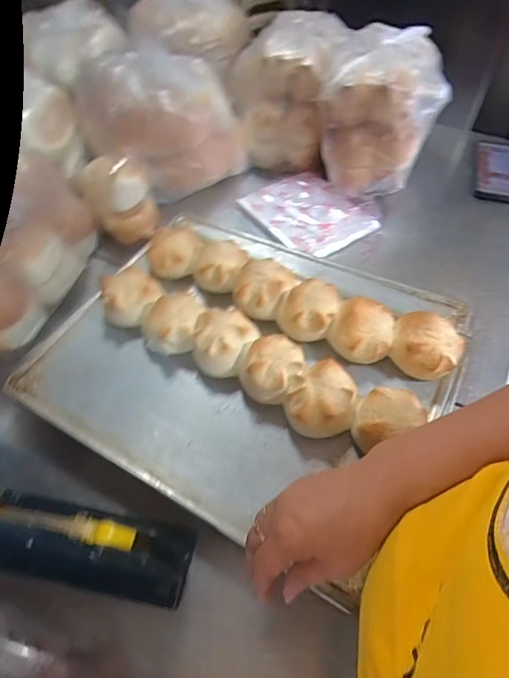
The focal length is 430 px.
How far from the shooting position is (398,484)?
0.290m

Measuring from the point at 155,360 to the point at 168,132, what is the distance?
36.8 cm

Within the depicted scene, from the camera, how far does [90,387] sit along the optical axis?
51.5 centimetres

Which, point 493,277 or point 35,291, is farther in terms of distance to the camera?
point 493,277

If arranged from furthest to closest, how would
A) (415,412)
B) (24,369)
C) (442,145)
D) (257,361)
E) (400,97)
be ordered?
(442,145) → (400,97) → (24,369) → (257,361) → (415,412)

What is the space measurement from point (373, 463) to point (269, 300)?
0.267m

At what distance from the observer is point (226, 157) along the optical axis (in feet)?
2.439

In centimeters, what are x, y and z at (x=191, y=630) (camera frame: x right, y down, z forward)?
(-5.9, 27.2, 39.9)

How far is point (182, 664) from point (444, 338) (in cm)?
41.0

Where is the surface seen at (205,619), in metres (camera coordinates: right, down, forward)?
(-0.046, 0.265, 0.405)

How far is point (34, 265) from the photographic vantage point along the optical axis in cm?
55.7

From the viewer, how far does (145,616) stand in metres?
0.400

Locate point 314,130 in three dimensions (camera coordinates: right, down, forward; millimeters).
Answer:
(99, -339, 698)

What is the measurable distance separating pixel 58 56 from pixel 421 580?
930 millimetres

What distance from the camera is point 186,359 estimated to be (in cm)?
51.6

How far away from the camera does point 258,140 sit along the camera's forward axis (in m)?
0.763

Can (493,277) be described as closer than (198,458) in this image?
No

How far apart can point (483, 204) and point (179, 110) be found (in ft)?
1.693

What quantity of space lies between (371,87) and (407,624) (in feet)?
2.139

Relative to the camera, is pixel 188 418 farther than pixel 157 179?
No

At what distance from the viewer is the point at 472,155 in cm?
77.9

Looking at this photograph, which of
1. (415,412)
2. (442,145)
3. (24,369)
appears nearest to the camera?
(415,412)

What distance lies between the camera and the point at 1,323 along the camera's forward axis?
0.538 metres
